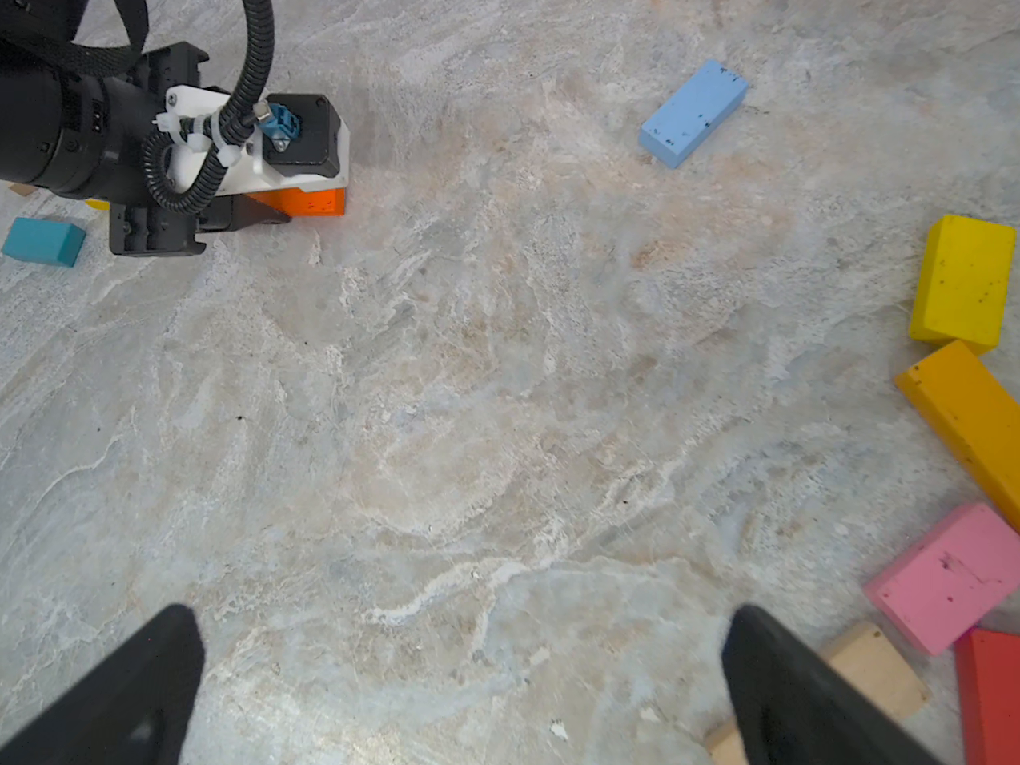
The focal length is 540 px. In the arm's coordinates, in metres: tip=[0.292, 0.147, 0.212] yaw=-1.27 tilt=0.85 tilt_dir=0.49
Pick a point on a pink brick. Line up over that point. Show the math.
Pink brick: at (957, 573)
Going straight down, the gripper lands at: (552, 578)
Offset right in the picture ≈ 0.177 m
Offset up in the picture ≈ 0.006 m
Picture right, in the arm's axes = (cos(yaw), sin(yaw)) = (cos(-1.27), sin(-1.27)) = (0.296, -0.955)
Picture up, in the arm's axes = (-sin(yaw), cos(yaw)) = (0.955, 0.296)
Move = offset right · picture right + offset up · picture up = 0.177 · (0.296, -0.955) + 0.006 · (0.955, 0.296) = (0.058, -0.167) m
Target = tip + move = (0.292, 0.147) + (0.058, -0.167) = (0.350, -0.020) m
Distance to move = √(0.058² + (-0.167)²) = 0.177 m
Lined up to begin with (within 0.02 m)? 0.177 ≥ 0.02, so no
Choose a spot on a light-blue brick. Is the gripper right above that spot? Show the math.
Light-blue brick: at (706, 99)
Going straight down, the gripper lands at: (552, 578)
Offset right in the picture ≈ 0.108 m
Offset up in the picture ≈ 0.252 m
Picture right, in the arm's axes = (cos(yaw), sin(yaw)) = (cos(-1.27), sin(-1.27)) = (0.296, -0.955)
Picture up, in the arm's axes = (-sin(yaw), cos(yaw)) = (0.955, 0.296)
Move = offset right · picture right + offset up · picture up = 0.108 · (0.296, -0.955) + 0.252 · (0.955, 0.296) = (0.273, -0.029) m
Target = tip + move = (0.292, 0.147) + (0.273, -0.029) = (0.565, 0.118) m
Distance to move = √(0.273² + (-0.029)²) = 0.275 m
Lined up (within 0.02 m)? 0.275 ≥ 0.02, so no
